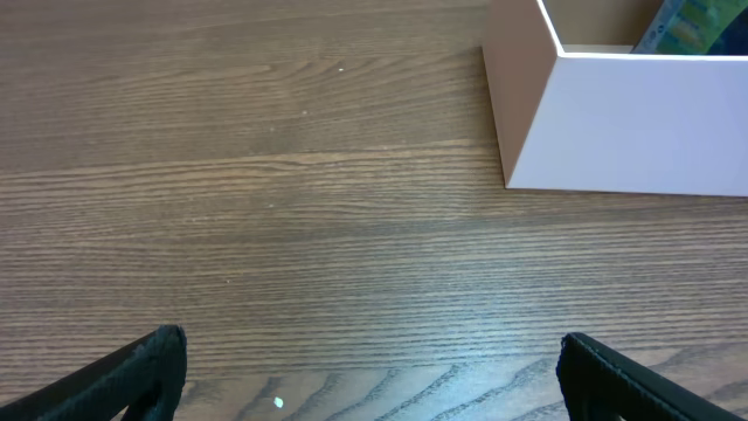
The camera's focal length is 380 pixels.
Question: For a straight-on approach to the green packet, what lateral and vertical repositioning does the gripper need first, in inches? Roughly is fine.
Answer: right: 9 / up: 3

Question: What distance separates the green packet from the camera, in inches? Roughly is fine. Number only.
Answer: 10

